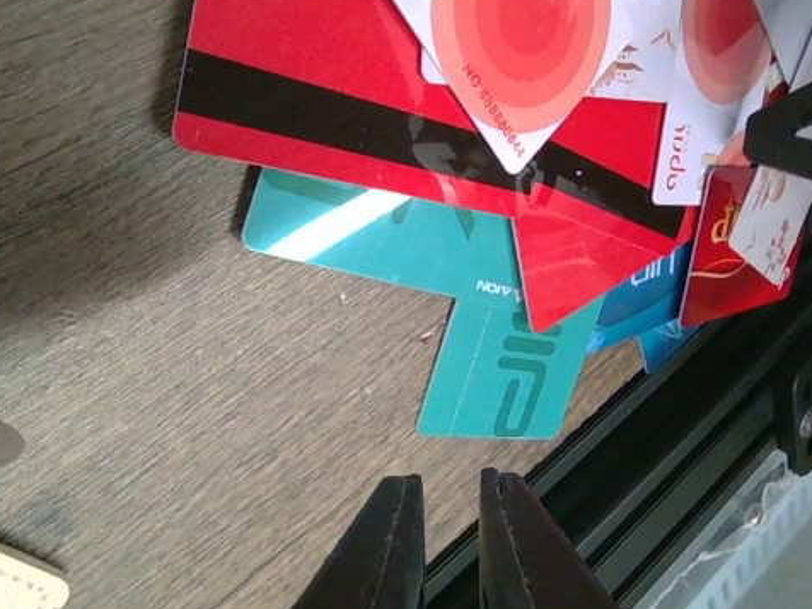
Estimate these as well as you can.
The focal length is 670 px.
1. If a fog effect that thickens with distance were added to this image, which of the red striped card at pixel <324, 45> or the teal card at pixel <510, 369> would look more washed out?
The teal card.
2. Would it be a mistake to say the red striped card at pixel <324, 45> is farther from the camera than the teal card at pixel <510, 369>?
Yes.
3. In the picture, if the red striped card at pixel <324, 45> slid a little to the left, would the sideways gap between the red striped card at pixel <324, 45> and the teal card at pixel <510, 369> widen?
Yes.
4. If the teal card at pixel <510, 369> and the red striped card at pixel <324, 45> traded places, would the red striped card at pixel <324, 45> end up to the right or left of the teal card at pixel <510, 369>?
Right.
